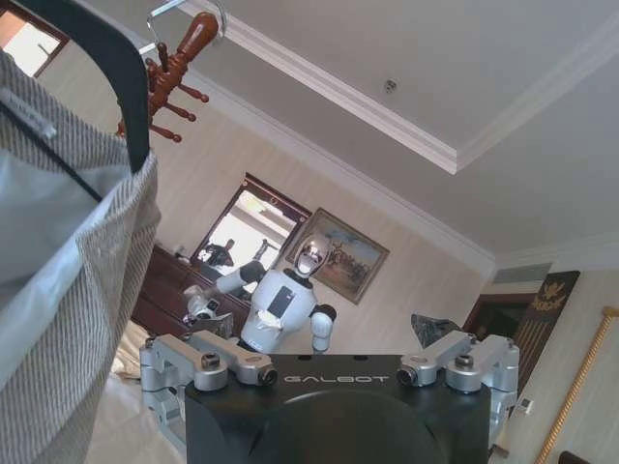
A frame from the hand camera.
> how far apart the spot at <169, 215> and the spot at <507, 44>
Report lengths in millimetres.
2980
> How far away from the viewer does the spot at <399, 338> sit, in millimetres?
3575
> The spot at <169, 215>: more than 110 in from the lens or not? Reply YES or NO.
YES
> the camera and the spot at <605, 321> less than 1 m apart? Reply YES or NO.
NO
